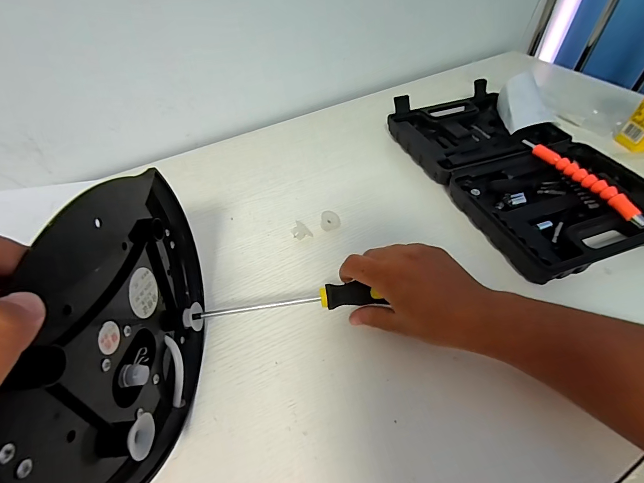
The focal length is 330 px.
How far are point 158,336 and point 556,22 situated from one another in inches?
45.43

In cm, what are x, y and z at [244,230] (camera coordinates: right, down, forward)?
(-9.7, -1.4, 41.5)

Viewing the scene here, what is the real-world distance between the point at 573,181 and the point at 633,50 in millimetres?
667

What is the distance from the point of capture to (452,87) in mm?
702

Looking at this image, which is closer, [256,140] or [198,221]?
[198,221]

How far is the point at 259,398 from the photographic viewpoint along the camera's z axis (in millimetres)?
281

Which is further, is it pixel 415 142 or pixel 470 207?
pixel 415 142

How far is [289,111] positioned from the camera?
965 mm

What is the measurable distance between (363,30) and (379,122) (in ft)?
1.51

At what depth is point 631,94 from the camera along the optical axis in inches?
23.71

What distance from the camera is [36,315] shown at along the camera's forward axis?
0.13 metres

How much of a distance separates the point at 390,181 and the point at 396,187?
0.01 m

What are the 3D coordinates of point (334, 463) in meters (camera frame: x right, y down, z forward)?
(0.009, 0.166, 0.247)

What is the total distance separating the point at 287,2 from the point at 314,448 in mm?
960

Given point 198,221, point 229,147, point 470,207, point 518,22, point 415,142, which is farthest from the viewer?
point 518,22

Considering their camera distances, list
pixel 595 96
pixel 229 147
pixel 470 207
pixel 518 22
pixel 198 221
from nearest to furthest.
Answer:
1. pixel 470 207
2. pixel 198 221
3. pixel 229 147
4. pixel 595 96
5. pixel 518 22

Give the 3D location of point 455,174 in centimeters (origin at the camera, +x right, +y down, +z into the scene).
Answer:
(16.9, -8.5, 41.8)

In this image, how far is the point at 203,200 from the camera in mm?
456

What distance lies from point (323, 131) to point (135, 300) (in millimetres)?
421

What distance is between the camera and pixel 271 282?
36.1 centimetres

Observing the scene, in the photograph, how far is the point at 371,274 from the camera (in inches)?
10.23

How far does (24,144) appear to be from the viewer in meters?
0.45

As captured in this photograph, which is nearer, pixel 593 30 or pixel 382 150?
pixel 382 150
